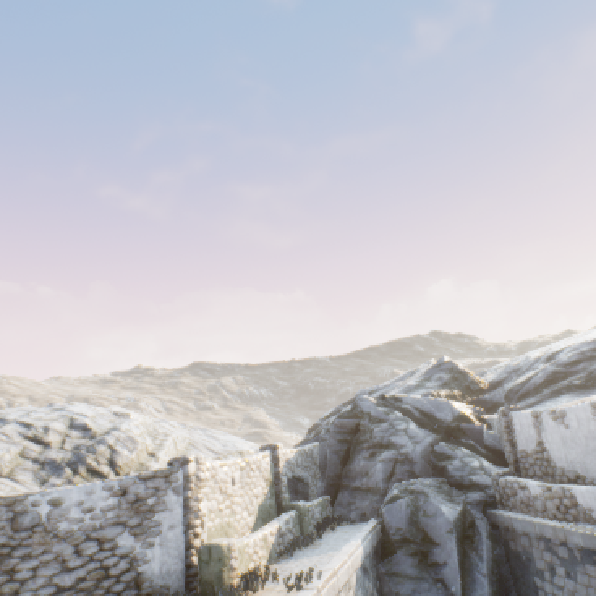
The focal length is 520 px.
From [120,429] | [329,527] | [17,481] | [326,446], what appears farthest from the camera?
[326,446]

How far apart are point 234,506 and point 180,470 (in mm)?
2991

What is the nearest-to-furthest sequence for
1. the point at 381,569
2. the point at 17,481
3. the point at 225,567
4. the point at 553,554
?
the point at 225,567 < the point at 553,554 < the point at 381,569 < the point at 17,481

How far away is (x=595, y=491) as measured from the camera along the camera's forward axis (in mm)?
12397

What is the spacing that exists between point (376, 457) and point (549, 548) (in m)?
7.62

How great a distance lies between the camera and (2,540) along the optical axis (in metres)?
12.8

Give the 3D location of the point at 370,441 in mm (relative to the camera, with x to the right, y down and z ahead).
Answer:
(3174, 5925, 21692)

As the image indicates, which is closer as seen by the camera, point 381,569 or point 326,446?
point 381,569

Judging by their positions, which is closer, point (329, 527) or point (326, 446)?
point (329, 527)

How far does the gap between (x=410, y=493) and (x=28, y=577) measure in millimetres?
11364

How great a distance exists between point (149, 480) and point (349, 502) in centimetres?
1014

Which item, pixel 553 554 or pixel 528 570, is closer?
pixel 553 554

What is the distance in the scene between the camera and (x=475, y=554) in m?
16.6

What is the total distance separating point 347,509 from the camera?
2123 centimetres

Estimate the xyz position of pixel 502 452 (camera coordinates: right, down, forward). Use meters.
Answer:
(8.18, 6.13, 19.89)

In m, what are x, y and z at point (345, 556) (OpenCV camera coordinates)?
(1.42, 6.80, 14.22)

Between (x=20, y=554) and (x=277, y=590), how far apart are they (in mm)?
5616

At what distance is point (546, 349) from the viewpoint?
31.4m

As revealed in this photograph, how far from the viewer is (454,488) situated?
18625 millimetres

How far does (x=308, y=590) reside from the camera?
11686 mm

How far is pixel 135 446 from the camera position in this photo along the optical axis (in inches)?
872

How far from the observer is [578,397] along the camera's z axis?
23618 millimetres

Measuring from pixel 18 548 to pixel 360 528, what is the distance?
34.3 feet
